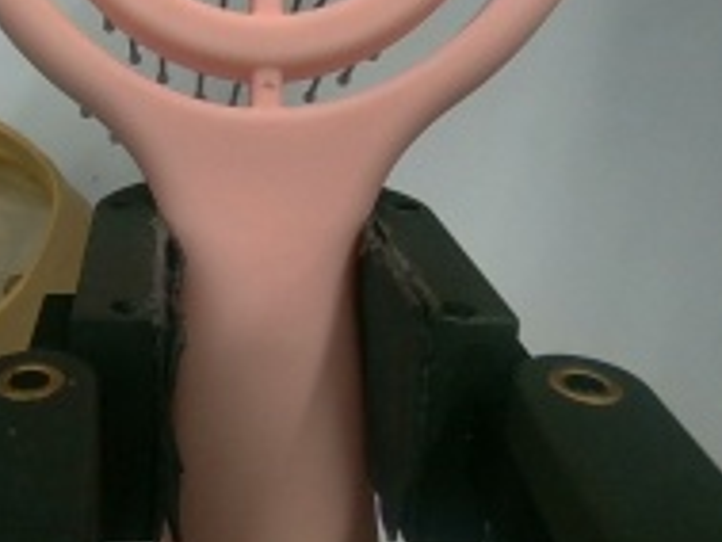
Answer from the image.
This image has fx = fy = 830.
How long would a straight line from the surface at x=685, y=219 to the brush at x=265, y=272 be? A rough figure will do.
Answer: 236 millimeters
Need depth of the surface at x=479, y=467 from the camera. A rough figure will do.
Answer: 69 millimeters
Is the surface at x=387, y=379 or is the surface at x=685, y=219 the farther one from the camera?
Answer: The surface at x=685, y=219
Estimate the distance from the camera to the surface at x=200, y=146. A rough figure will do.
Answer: 77 millimeters
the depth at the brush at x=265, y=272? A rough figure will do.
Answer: 78 millimeters
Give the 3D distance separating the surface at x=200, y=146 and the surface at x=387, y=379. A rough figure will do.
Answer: 27 millimeters
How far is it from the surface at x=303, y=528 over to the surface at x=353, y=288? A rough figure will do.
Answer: 23 millimeters
